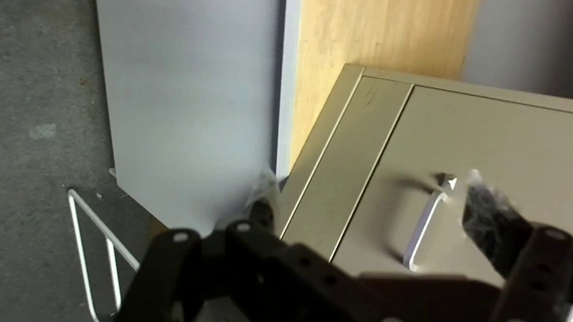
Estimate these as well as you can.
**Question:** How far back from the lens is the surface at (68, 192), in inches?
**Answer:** Around 44.2 inches

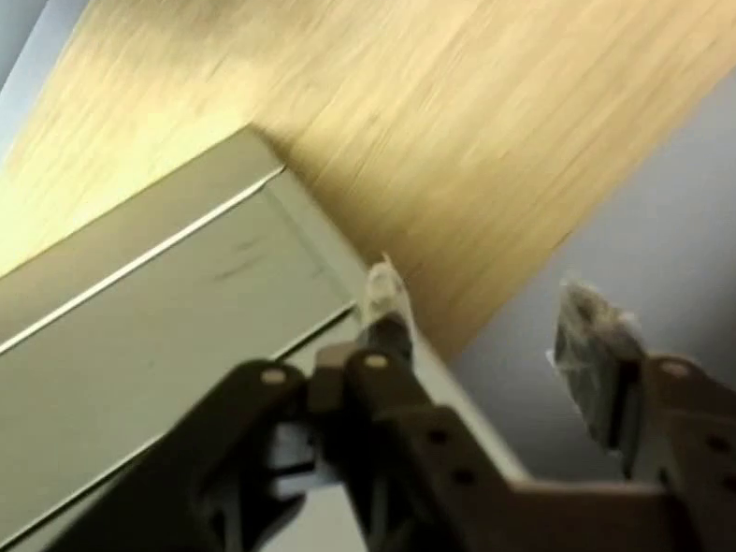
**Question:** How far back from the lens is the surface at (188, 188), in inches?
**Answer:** Around 13.4 inches

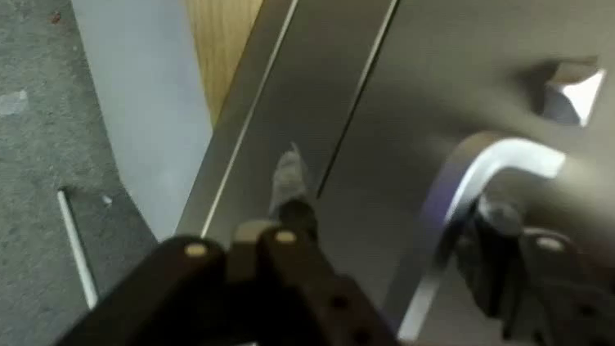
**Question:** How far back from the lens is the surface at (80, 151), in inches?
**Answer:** Around 45.2 inches

